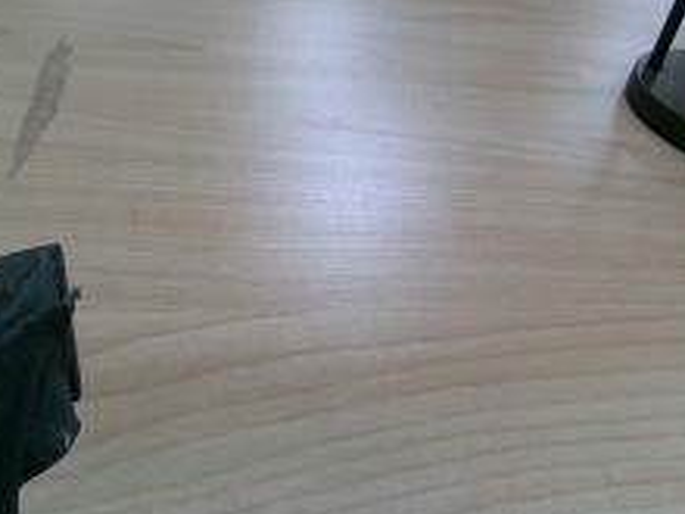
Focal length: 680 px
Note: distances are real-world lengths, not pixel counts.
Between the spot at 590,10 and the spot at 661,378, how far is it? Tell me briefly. The spot at 661,378 and the spot at 590,10 are 0.29m apart.
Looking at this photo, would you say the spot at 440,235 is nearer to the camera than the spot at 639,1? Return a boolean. True
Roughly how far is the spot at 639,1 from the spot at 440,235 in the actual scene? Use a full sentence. In the real scene, the spot at 639,1 and the spot at 440,235 are separated by 0.32m, point to point.
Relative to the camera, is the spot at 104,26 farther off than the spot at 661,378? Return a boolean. True
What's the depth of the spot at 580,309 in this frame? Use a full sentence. The spot at 580,309 has a depth from the camera of 0.19m.
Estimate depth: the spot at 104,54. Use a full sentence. From where the picture was taken, the spot at 104,54 is about 0.26m away.
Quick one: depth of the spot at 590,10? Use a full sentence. Seen from the camera, the spot at 590,10 lies at a depth of 0.40m.
